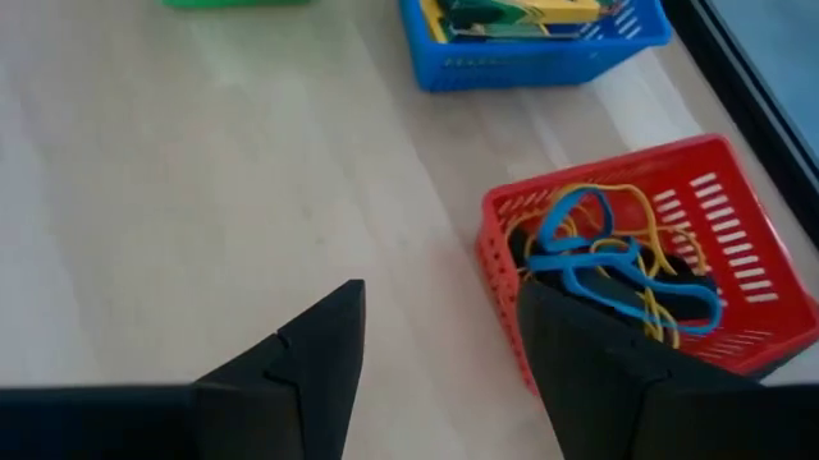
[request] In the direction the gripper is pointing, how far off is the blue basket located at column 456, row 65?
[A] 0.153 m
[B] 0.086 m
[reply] A
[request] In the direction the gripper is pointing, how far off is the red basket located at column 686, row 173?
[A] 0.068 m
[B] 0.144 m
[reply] B
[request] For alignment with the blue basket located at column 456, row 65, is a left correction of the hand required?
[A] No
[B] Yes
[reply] A
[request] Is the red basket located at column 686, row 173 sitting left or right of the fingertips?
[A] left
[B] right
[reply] B
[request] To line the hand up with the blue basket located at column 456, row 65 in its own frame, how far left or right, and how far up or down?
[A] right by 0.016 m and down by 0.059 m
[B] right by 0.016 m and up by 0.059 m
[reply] B
